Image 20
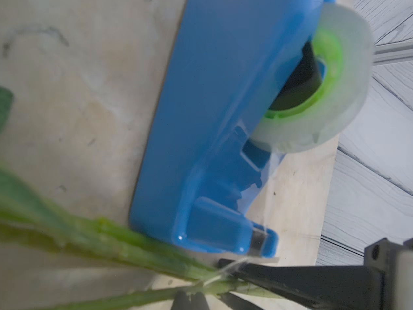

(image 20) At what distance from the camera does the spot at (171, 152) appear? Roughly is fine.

73mm

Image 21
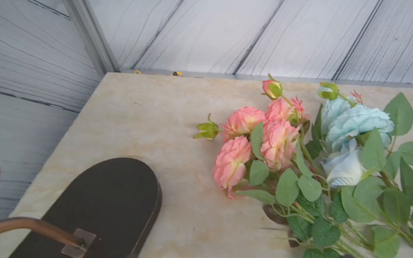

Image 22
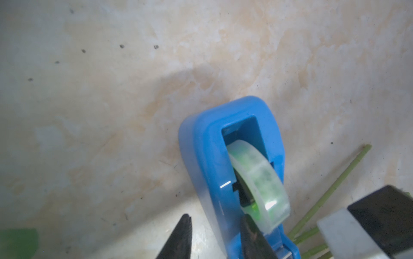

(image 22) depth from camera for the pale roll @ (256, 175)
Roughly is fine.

77mm

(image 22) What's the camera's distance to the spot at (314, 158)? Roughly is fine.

156mm

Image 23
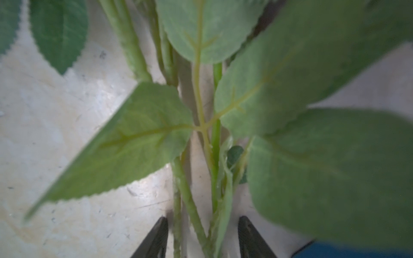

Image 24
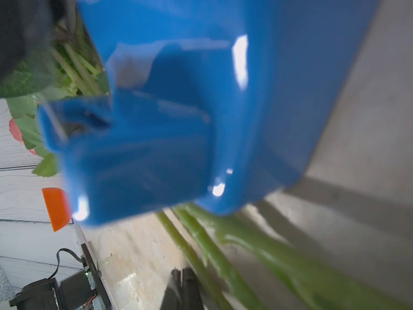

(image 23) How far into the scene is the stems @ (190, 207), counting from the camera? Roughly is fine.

81mm

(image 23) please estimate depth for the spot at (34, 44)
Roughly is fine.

73mm

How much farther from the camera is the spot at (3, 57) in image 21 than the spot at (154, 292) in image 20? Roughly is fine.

215mm

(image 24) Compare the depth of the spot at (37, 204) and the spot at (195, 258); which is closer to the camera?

the spot at (195, 258)

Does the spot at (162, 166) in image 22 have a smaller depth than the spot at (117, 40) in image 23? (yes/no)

no

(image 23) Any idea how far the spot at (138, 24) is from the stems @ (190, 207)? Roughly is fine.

92mm

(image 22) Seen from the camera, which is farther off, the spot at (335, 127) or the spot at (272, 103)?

the spot at (335, 127)

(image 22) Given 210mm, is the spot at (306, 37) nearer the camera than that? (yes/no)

yes

